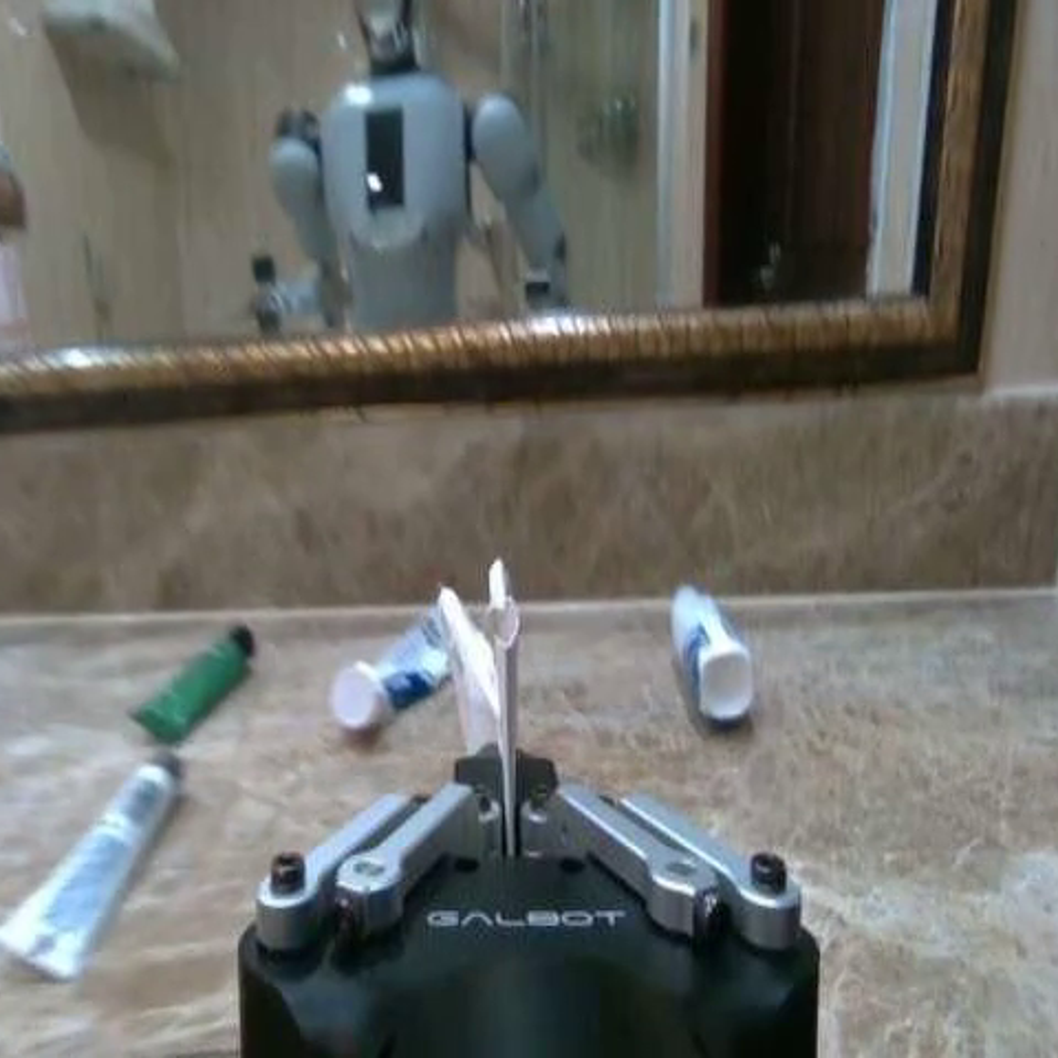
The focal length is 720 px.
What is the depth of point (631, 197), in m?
0.499
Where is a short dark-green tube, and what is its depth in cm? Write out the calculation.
Position in the image: (195, 686)
Endpoints: (150, 732), (254, 640)
Span in pixels = √((254 - 150)² + (732 - 640)²) = 139 px
Real span ≈ 9.6 cm
Distance = focal length × real span / span in pixels = 720 × 9.6 / 139 = 49.7 cm
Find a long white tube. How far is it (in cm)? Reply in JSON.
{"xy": [95, 860], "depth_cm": 34.2}
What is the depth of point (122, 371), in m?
0.595
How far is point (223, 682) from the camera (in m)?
0.507
